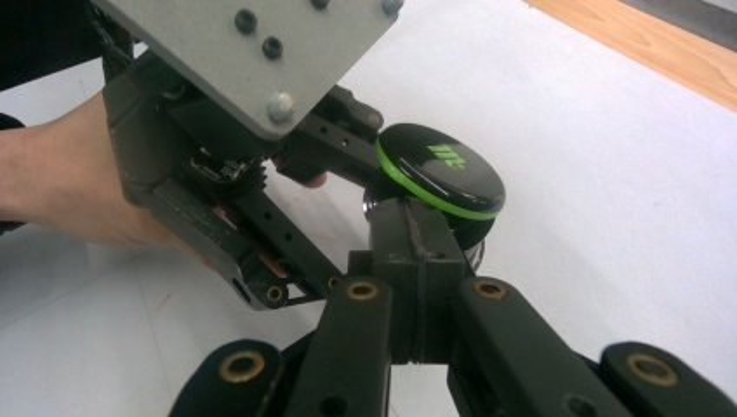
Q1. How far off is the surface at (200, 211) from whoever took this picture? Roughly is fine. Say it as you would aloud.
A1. twelve centimetres

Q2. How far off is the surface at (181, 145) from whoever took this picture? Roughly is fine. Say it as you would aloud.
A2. twelve centimetres

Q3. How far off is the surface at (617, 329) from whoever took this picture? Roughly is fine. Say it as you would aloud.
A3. nineteen centimetres

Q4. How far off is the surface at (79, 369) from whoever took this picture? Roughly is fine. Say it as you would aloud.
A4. twenty centimetres

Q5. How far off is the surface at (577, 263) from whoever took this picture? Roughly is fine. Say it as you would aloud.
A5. twenty-one centimetres

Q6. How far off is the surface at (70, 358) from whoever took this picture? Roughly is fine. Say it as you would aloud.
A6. twenty centimetres

